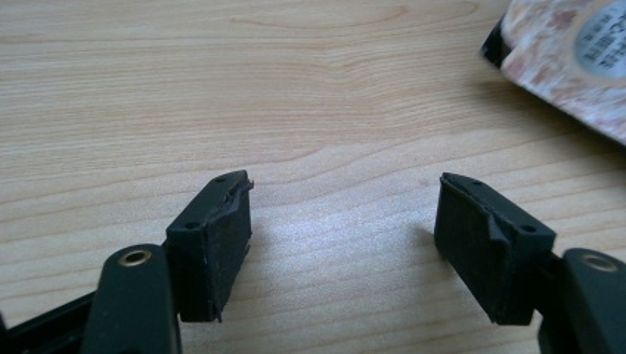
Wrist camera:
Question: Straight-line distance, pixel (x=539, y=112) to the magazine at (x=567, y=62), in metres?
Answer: The vector from pixel (x=539, y=112) to the magazine at (x=567, y=62) has a length of 0.022 m.

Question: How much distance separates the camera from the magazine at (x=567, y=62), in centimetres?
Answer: The magazine at (x=567, y=62) lies at roughly 11.9 cm from the camera.

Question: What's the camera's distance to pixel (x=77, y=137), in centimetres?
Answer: The estimated depth of pixel (x=77, y=137) from the camera is 12.8 cm.

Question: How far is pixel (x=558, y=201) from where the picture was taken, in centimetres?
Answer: The camera is separated from pixel (x=558, y=201) by 11.2 cm.

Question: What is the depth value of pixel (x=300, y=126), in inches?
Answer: The depth of pixel (x=300, y=126) is 5.2 in.

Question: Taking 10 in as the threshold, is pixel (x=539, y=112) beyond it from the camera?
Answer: No

